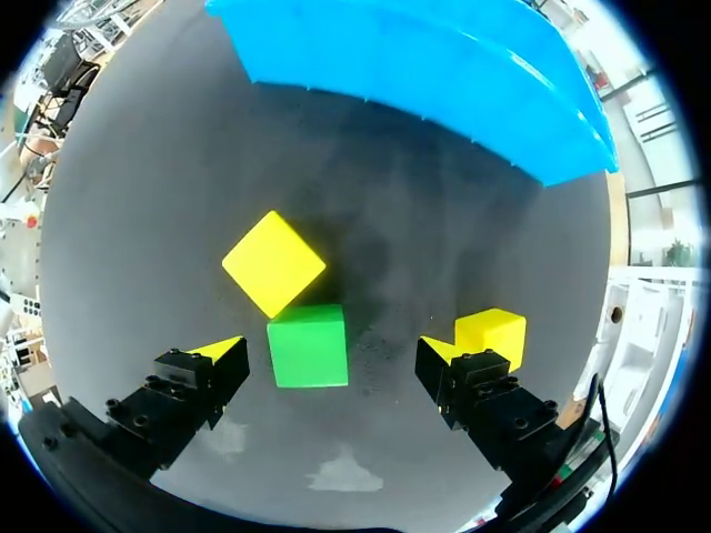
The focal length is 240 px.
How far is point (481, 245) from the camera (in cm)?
11.1
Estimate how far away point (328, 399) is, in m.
0.110
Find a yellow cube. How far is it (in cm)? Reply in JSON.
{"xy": [273, 262], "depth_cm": 8.2}
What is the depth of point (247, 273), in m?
0.082
